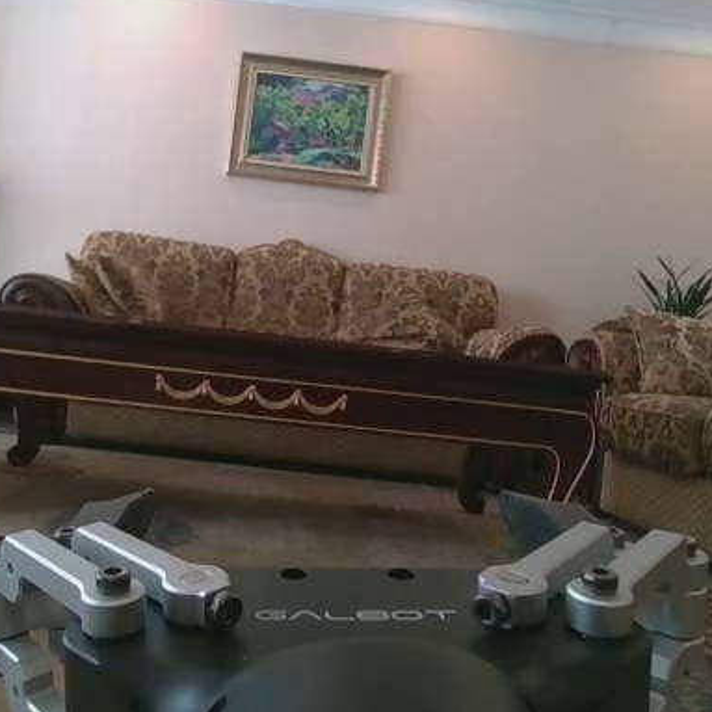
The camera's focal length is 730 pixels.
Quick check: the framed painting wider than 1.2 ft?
yes
